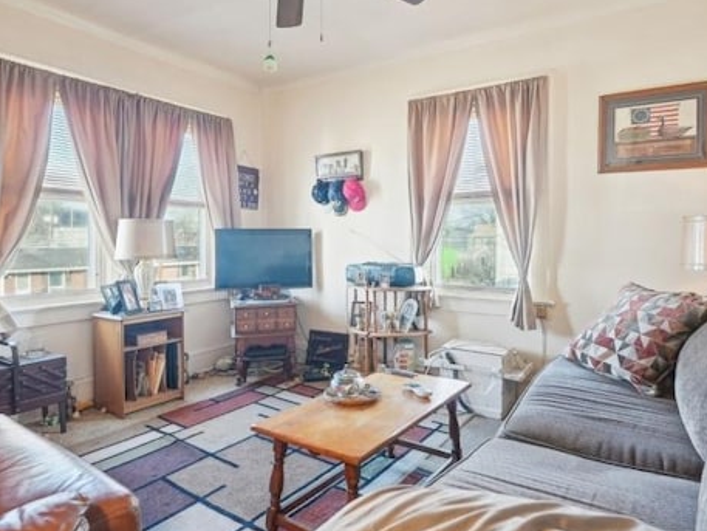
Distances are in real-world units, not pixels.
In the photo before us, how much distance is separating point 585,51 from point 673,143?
0.83m

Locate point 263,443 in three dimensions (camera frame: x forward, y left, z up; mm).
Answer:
(2819, 511, -1018)

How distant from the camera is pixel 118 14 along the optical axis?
3174 mm

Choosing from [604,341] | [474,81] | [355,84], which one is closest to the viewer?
[604,341]

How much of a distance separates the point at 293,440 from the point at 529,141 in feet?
8.29

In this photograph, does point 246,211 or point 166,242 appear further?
point 246,211

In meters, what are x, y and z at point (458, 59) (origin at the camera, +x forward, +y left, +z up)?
(3.59, -0.81, 1.58)

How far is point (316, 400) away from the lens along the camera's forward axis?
7.22 ft

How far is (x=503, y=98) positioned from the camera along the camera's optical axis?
3.34m

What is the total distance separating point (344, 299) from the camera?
4.34m

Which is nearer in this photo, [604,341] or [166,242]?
[604,341]

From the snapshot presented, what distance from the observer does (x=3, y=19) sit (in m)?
2.94

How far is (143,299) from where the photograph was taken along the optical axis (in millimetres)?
3600

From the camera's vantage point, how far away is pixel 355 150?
4153mm

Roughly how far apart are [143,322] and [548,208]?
2.97 metres

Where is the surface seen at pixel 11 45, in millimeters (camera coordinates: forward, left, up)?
(2983, 2107, 1361)

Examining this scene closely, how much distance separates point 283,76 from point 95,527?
3.90m

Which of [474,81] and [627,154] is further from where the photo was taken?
[474,81]

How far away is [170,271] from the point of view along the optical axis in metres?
4.13

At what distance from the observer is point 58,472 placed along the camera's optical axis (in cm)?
153

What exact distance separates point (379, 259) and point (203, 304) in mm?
1612

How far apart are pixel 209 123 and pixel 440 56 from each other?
2.02 metres

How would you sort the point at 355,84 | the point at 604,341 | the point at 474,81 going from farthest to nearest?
the point at 355,84, the point at 474,81, the point at 604,341
